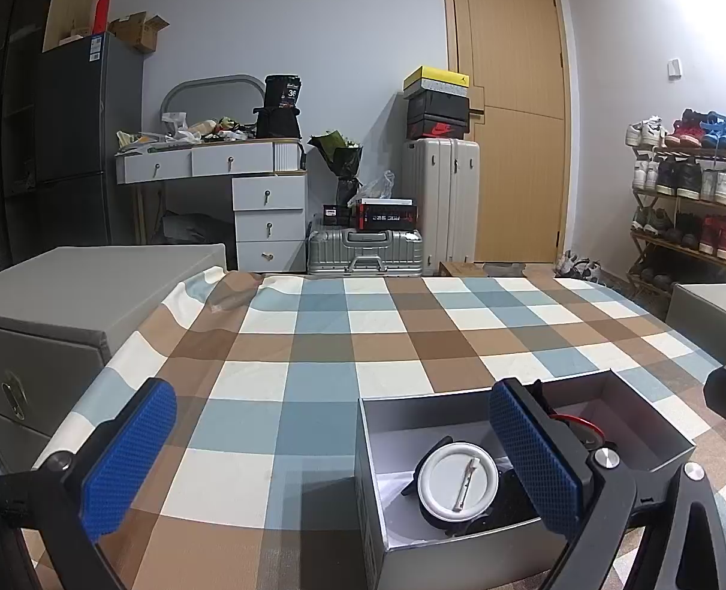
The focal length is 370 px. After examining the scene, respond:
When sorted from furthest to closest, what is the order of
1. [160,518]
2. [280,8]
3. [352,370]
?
[280,8] > [352,370] > [160,518]

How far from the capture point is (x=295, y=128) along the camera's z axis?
1.61 meters

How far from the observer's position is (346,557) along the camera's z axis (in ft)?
0.52

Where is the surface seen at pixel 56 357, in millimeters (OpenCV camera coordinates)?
(-317, 71, 283)

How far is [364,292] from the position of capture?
54.2cm

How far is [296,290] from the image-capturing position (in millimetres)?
537

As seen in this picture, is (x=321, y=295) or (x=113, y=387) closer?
(x=113, y=387)

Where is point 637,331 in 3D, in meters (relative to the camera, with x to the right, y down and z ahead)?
(0.386, 0.055, 0.411)

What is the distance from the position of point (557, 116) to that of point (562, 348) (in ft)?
7.71

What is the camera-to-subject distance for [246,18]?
1.65 meters

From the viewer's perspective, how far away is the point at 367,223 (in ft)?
4.86

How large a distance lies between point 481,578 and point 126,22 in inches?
101.41

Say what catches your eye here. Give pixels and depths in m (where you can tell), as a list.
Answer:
- shoe rack (683,204)
- checked tablecloth (319,348): 0.376 m
- silver open box (457,567): 0.117 m
- wooden door (511,108): 2.005 m
- grey storage box (80,312): 0.310 m

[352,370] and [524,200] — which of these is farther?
[524,200]

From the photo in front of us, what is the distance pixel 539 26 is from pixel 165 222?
2695 mm

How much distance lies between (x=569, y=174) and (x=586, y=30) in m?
1.06

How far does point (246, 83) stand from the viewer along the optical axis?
5.715 ft

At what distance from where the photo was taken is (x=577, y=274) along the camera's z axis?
1.81 m
